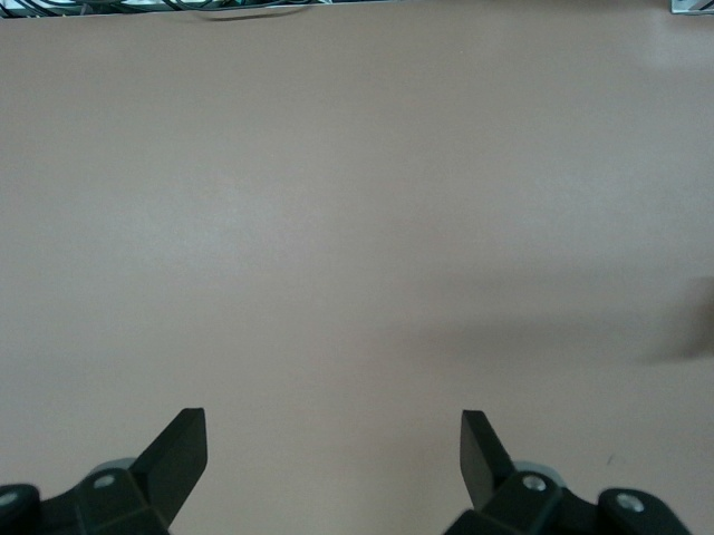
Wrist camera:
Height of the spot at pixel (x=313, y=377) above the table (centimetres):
0.0
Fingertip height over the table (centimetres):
46.5
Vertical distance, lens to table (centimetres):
62.5
